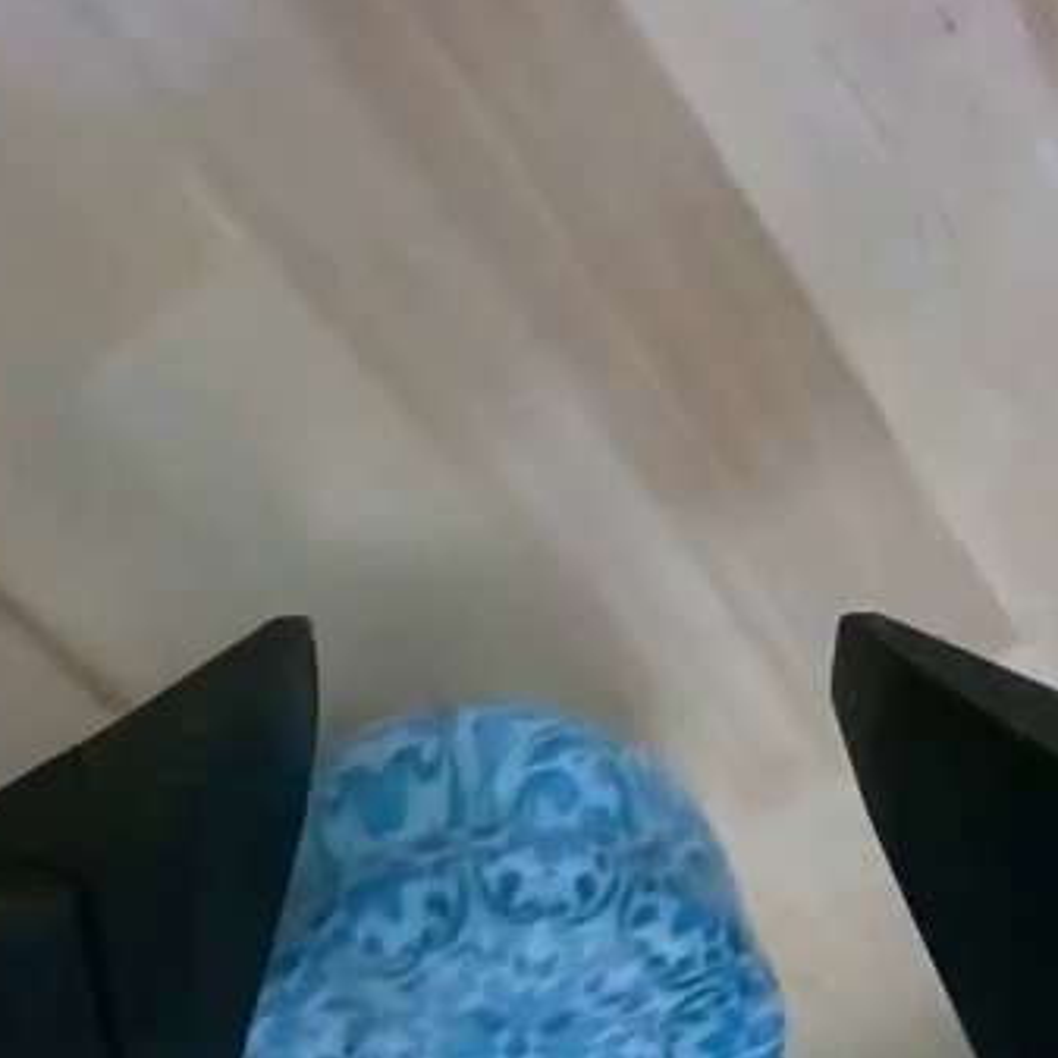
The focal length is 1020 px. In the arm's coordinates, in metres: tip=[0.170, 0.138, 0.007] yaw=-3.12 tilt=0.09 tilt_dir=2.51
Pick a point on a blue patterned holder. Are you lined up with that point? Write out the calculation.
Blue patterned holder: pixel (516, 899)
Spot straight below the gripper: (581, 597)
Gap right in the image ~ -0.010 m
Gap up in the image ~ -0.012 m
Image right, in the arm's axes = (cos(yaw), sin(yaw)) = (cos(-3.12), sin(-3.12)) = (-1.000, -0.022)
Image up, in the arm's axes = (-sin(yaw), cos(yaw)) = (0.022, -1.000)
Move = gap right * image right + gap up * image up = -0.010 * (-1.000, -0.022) + (-0.012) * (0.022, -1.000) = (0.010, 0.012) m
Goal = tip + move = (0.170, 0.138) + (0.010, 0.012) = (0.180, 0.150) m
Length of the move = sqrt(0.010**2 + 0.012**2) = 0.016 m
Lined up (within 0.02 m)? 0.016 < 0.02, so yes
